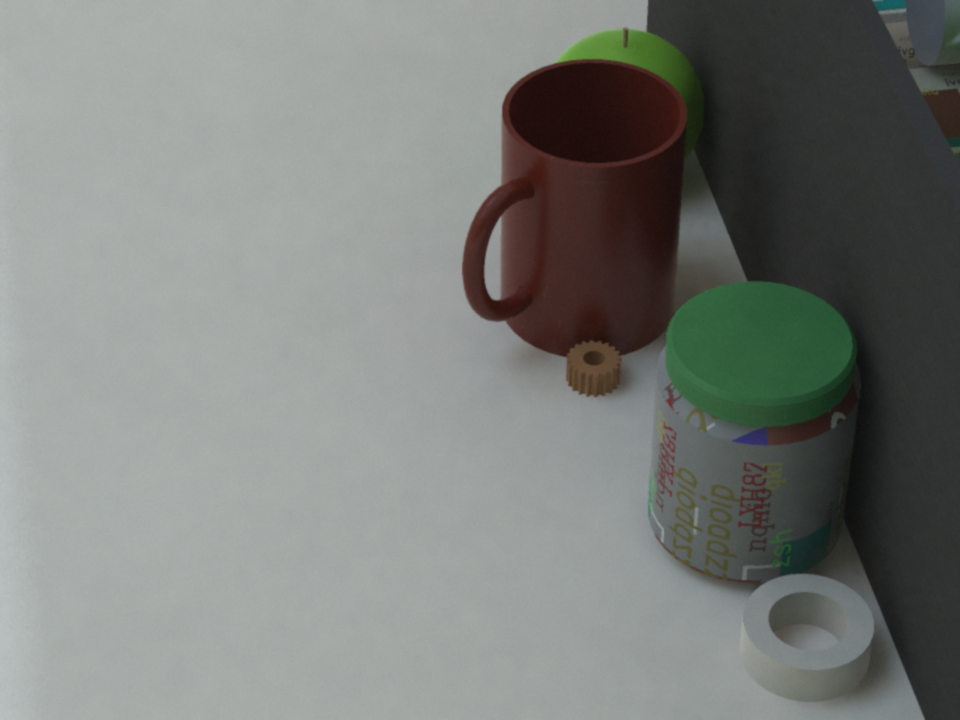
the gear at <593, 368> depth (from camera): 115 centimetres
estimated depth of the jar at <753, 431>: 101 centimetres
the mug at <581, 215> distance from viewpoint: 112 centimetres
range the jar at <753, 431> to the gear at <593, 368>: 15 centimetres
